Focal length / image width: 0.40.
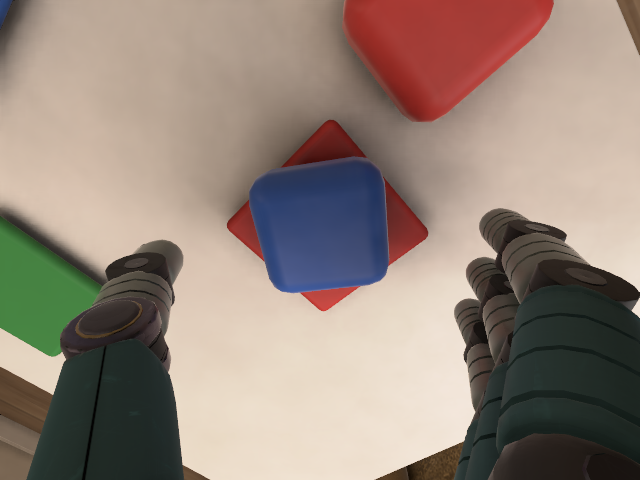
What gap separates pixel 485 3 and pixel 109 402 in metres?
0.241

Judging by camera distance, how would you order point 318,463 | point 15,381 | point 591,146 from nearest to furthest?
point 591,146 < point 318,463 < point 15,381

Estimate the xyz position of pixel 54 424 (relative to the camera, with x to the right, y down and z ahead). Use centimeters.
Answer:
(-7.8, 5.4, 8.0)

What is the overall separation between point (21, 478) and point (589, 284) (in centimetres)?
286.7

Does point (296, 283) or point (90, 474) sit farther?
point (296, 283)

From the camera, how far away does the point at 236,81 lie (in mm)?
209

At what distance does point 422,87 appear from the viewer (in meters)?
0.164

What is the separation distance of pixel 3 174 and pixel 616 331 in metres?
0.413

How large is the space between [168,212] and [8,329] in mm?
237

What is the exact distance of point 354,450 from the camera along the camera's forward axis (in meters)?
0.401

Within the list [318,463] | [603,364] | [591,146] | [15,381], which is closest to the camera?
[603,364]

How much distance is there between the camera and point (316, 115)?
0.217m

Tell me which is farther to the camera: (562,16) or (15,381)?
(15,381)

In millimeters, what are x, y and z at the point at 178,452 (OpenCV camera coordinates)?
(-44, 66, 85)

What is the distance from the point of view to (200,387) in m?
0.357

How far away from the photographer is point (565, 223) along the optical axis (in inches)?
9.67

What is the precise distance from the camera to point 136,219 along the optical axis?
26.1 cm

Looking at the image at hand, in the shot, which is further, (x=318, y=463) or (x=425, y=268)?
(x=318, y=463)

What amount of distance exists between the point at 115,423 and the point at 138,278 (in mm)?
87

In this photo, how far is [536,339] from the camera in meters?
0.075

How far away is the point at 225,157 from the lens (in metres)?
0.233

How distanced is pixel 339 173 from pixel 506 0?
12.4 centimetres

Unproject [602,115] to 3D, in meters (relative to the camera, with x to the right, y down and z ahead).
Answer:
(0.216, -0.095, 0.209)
